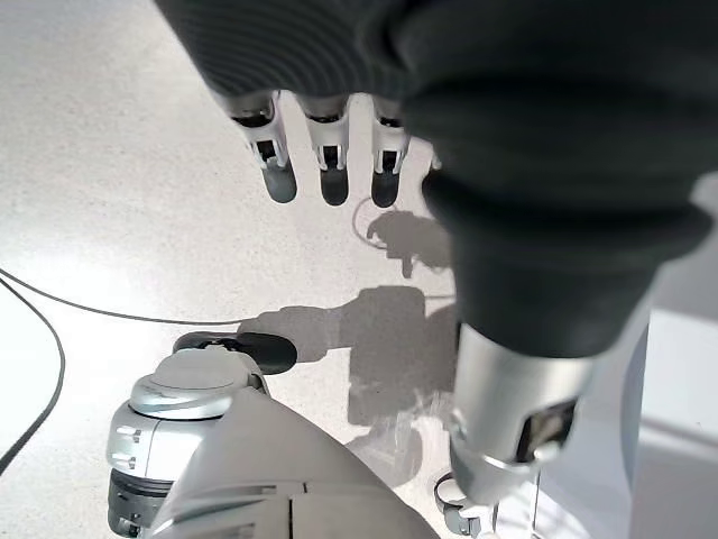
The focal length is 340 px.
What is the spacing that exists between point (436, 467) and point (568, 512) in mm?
271

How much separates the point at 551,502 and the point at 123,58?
101.9 cm

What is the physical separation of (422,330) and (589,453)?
0.352 meters

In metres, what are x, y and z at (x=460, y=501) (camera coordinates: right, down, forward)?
(0.217, 0.418, 0.704)

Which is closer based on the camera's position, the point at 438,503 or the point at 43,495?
the point at 43,495

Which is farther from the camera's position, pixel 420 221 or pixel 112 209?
pixel 420 221

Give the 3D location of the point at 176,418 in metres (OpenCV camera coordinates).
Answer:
(-0.120, 0.083, 0.234)

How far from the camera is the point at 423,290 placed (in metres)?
0.769

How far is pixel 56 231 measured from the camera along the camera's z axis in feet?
1.737

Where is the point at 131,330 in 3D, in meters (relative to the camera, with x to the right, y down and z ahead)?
(-0.357, 0.055, 0.555)

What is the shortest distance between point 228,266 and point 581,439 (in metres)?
0.648

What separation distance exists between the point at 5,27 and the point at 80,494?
0.732m

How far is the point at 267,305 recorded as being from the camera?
64.5 cm

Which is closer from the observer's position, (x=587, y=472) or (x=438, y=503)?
(x=587, y=472)

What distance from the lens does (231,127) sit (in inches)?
25.33

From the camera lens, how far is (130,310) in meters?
0.558

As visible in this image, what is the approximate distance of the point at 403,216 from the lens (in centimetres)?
76.6

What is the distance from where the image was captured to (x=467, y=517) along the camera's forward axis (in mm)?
665

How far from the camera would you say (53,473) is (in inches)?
20.01

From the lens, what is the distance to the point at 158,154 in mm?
595

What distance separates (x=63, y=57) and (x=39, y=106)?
97 millimetres
